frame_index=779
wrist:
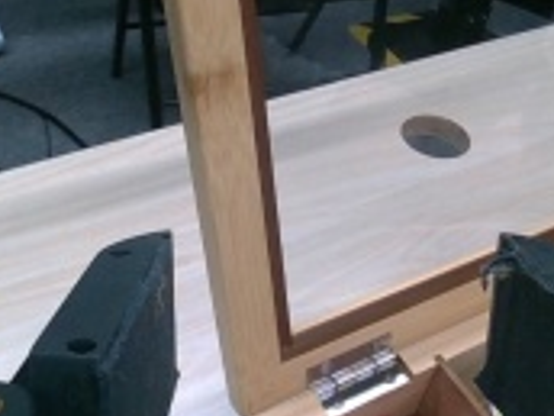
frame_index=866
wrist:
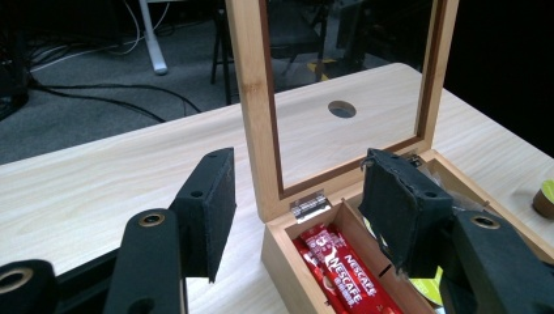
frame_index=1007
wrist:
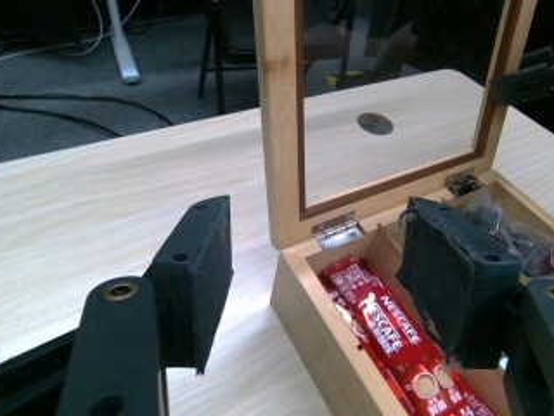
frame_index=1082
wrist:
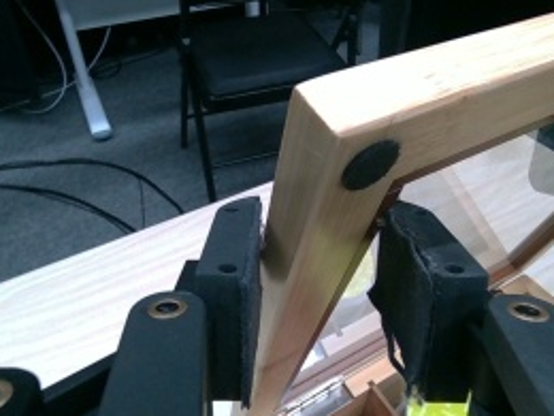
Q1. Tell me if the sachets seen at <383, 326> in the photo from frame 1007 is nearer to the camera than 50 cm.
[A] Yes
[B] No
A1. A

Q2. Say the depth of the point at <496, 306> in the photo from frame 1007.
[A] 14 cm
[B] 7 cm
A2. B

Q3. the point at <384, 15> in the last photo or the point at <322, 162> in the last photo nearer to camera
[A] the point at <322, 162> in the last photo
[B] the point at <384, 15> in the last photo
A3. A

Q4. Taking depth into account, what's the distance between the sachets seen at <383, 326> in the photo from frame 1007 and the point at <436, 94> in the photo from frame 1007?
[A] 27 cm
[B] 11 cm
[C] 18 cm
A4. C

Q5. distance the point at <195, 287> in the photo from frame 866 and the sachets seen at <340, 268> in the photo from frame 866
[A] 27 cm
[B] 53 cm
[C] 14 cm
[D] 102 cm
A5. C

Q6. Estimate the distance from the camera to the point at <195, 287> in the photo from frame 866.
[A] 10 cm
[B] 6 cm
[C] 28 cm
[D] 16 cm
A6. C

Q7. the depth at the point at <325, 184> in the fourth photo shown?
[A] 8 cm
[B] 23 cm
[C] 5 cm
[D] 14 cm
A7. A

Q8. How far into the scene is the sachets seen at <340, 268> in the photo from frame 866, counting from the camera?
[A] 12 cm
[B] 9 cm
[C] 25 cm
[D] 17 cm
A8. C

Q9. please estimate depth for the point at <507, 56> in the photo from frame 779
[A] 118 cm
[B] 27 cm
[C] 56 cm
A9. B

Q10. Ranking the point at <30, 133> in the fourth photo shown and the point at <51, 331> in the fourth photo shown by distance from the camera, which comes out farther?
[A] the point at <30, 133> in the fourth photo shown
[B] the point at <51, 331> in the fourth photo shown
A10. A

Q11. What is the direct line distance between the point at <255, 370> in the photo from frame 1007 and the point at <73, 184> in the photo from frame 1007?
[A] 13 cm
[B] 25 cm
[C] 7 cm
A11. B

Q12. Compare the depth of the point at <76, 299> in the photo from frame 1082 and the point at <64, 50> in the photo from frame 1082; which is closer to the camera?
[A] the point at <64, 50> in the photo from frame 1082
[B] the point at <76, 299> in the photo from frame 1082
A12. B

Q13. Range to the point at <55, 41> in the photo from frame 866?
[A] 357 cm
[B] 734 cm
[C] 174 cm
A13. C

